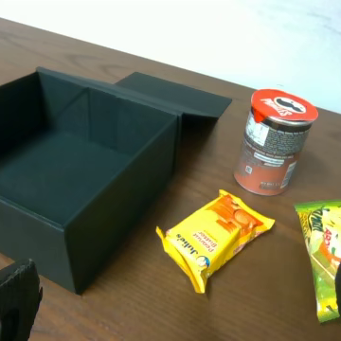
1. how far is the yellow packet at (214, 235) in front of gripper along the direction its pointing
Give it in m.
0.147
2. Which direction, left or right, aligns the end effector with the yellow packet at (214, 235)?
right
